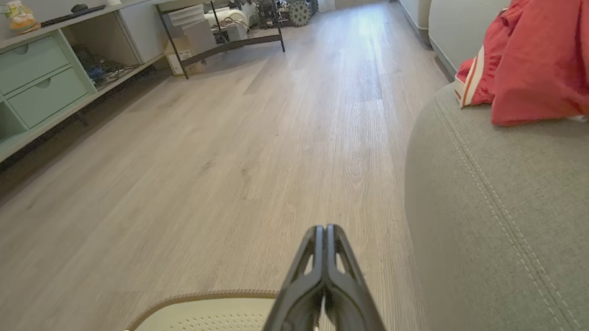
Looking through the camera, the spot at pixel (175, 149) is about 135.0 centimetres away.
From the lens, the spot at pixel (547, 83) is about 25.6 centimetres away.
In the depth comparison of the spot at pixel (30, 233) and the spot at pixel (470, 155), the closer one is the spot at pixel (470, 155).
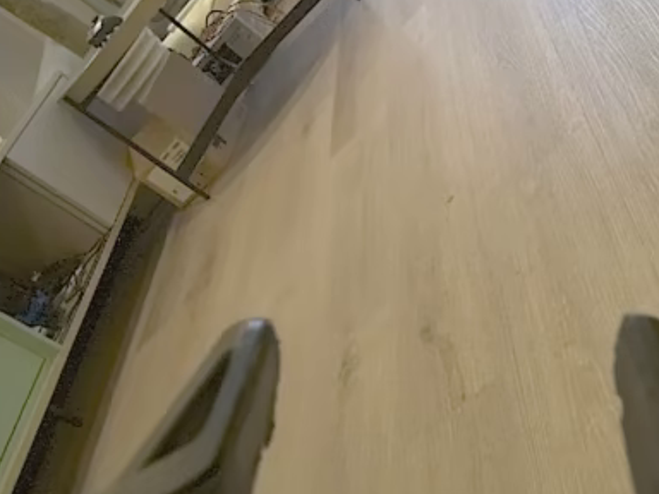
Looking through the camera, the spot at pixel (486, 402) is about 91.4 centimetres away.
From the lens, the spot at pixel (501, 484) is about 82.4 centimetres away.
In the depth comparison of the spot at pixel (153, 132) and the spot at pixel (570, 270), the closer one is the spot at pixel (570, 270).
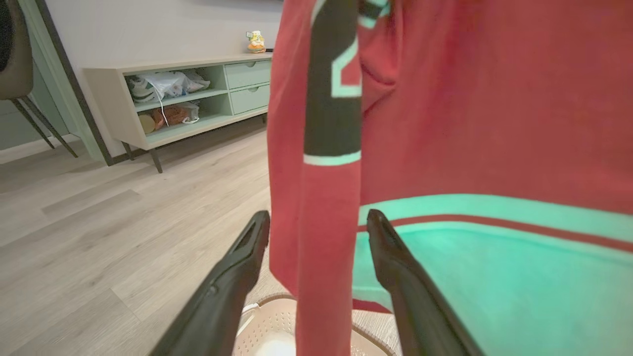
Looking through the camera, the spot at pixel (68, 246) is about 83.8 centimetres away.
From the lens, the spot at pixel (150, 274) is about 73.3 centimetres away.
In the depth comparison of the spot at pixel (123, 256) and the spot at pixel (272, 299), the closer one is the spot at pixel (272, 299).
